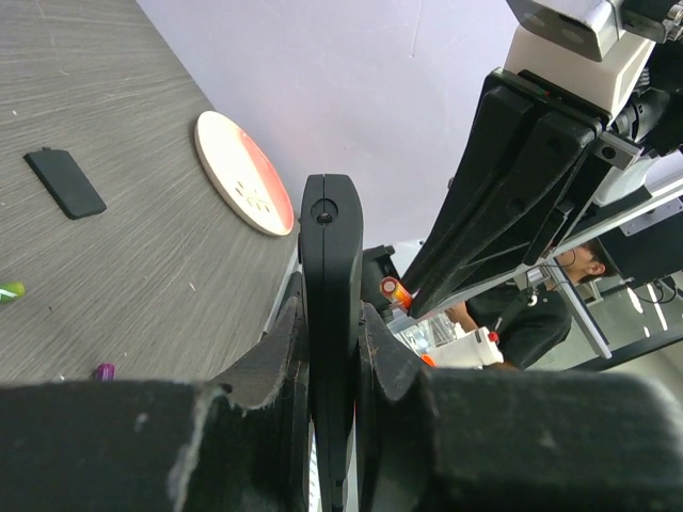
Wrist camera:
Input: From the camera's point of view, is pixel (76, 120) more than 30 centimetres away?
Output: Yes.
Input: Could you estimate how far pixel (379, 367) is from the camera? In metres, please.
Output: Looks like 0.08 metres.
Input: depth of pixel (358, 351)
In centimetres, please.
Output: 10 centimetres, roughly.
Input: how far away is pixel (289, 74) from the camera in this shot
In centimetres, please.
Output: 68 centimetres or so.
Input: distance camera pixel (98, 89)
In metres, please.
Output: It's about 0.42 metres away.
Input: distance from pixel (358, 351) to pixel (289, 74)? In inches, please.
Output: 26 inches or so.
